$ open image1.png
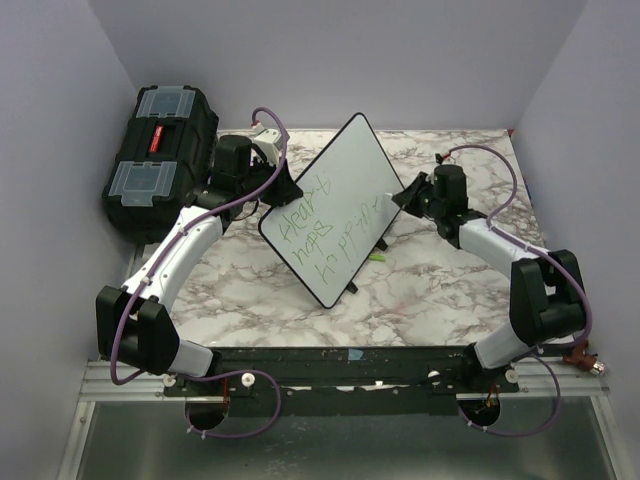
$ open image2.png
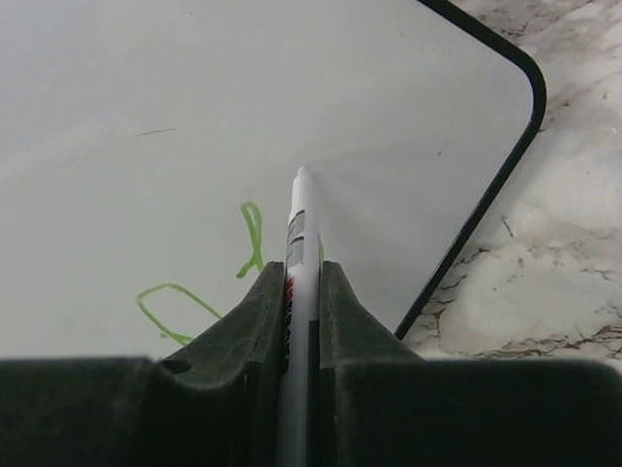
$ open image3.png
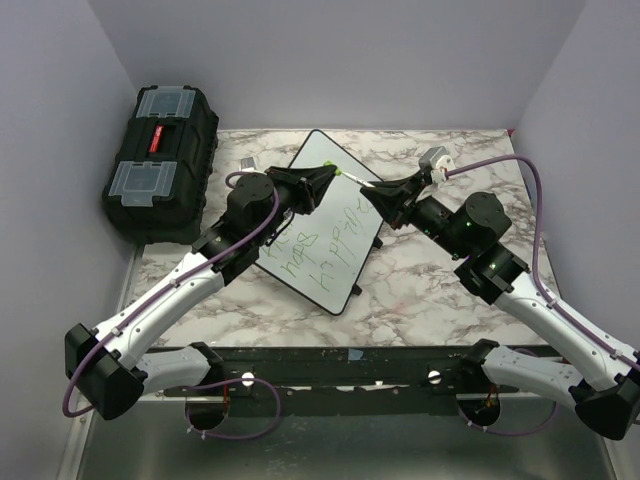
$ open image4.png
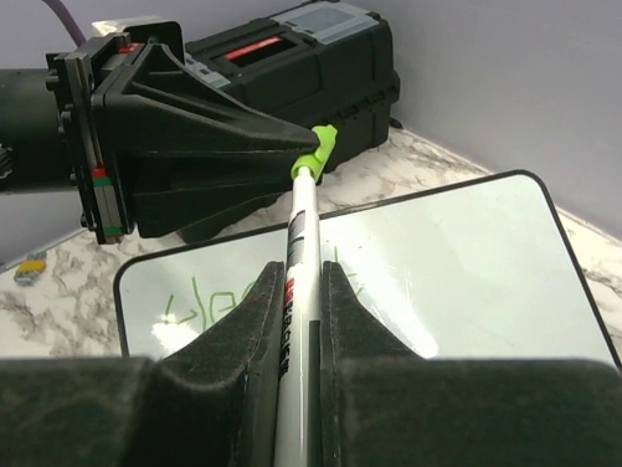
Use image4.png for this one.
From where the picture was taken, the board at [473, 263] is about 45 centimetres away.
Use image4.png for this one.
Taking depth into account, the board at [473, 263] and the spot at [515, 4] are 36 centimetres apart.
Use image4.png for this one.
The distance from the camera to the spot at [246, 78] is 60 centimetres.
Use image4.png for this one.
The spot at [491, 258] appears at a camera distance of 45 centimetres.
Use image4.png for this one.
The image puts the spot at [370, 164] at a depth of 80 centimetres.
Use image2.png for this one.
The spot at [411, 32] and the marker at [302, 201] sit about 8 centimetres from each other.
